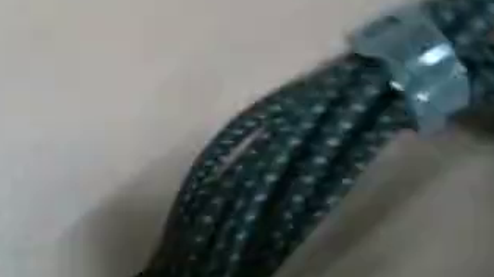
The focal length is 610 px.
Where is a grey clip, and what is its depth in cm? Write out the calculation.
Position in the image: (429, 74)
Opposite edges: (379, 18), (456, 113)
Apparent span = √((456 - 379)² + (113 - 18)²) = 122 px
Actual span ≈ 2.5 cm
Depth = focal length · actual span / apparent span = 610 · 2.5 / 122 = 12.5 cm
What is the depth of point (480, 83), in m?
0.124
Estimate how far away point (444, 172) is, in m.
0.135
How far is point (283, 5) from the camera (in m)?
0.133
